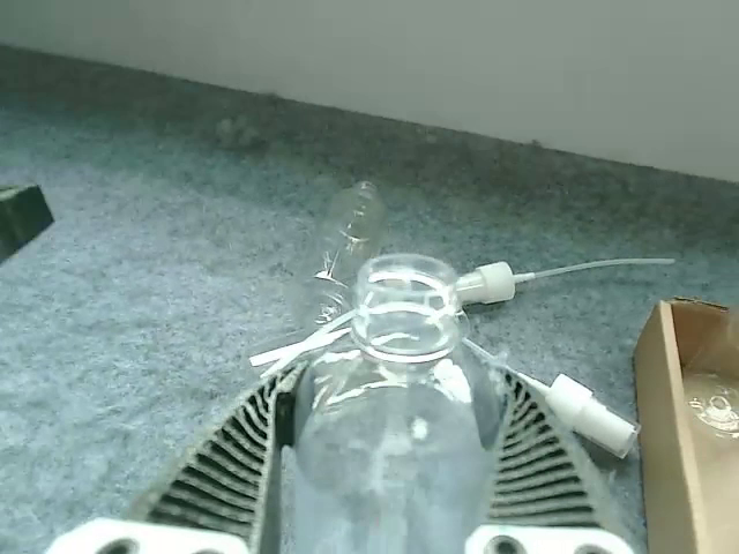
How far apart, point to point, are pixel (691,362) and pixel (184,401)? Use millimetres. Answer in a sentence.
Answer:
I get 264 millimetres.
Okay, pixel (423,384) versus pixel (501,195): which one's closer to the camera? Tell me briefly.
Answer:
Closer: pixel (423,384)
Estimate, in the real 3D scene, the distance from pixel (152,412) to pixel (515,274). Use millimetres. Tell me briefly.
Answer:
226 millimetres or so.
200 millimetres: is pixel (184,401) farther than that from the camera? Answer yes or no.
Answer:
yes
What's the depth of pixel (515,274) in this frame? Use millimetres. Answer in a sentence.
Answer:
I'd say 338 millimetres.
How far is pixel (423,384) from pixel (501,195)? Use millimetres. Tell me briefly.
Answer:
roughly 317 millimetres
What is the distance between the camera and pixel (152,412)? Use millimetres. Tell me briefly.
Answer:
Estimated at 254 millimetres.
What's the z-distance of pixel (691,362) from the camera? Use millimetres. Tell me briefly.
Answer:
Close to 279 millimetres.
